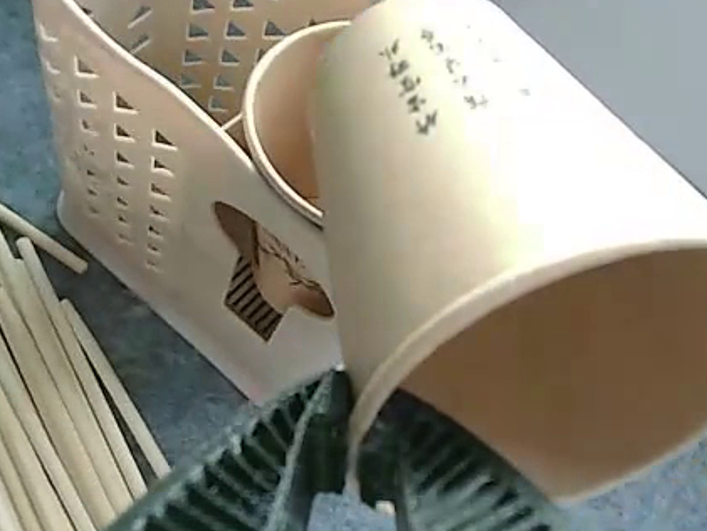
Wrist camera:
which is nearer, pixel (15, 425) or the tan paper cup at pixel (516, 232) The tan paper cup at pixel (516, 232).
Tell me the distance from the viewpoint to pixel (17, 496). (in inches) 11.1 in.
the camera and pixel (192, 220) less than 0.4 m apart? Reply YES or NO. YES.
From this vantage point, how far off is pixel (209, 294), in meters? 0.287 m.
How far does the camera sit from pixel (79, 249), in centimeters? 33.5 cm.
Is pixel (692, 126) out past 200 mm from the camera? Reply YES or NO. YES.
